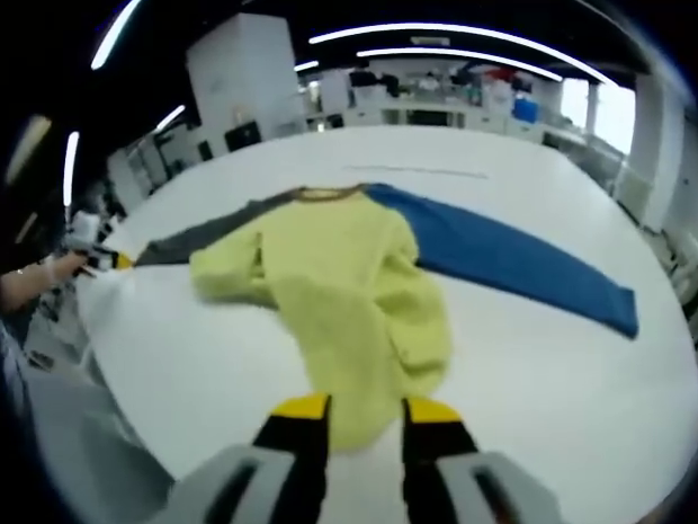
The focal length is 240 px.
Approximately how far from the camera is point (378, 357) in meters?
0.164

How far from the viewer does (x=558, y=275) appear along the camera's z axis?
190 mm

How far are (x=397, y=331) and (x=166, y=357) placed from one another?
0.849 ft

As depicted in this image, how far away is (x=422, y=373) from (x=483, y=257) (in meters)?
0.150

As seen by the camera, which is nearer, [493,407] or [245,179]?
[493,407]

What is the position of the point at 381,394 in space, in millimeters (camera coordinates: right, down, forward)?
(21, 90, 142)

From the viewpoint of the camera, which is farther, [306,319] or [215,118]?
[215,118]

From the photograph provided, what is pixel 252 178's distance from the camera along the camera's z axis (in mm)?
605

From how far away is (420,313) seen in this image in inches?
7.49

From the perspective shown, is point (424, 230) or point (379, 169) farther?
point (379, 169)

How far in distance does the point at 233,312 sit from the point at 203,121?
11.020 ft

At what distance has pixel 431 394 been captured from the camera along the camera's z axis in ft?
0.457

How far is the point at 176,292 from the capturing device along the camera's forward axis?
0.281m

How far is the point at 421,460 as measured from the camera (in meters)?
0.053

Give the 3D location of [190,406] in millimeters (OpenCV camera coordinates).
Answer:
(-150, 127, 151)

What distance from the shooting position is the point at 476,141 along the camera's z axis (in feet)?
2.094

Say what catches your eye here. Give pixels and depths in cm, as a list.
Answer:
- blue sleeve [520,265]: 21.2 cm
- grey sleeve [205,233]: 39.2 cm

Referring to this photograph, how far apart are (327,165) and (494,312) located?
505 millimetres
